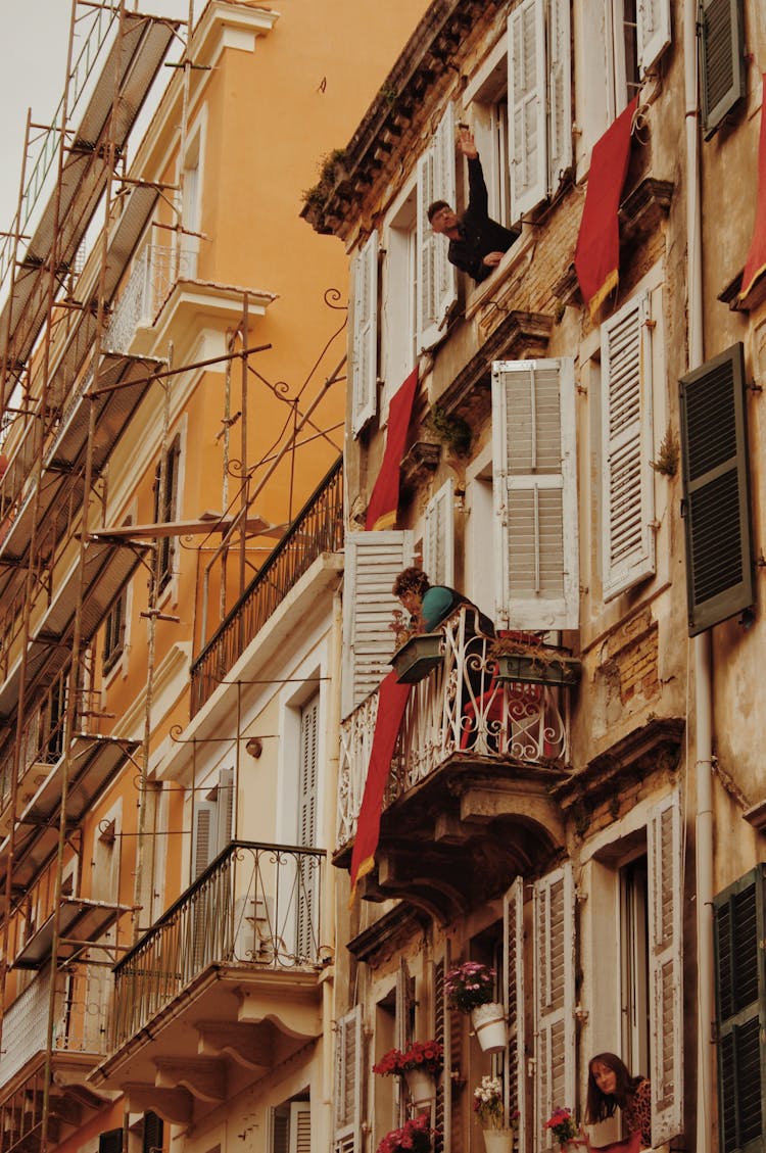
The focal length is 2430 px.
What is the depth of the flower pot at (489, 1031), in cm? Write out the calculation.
Edge pixels: (489, 1003), (489, 1053)
Physical size ≈ 31.3 cm
Size in the image = 1053 - 1003 = 50 px
Depth = focal length × physical size / size in the image = 2430 × 31.3 / 50 = 1521.2 cm
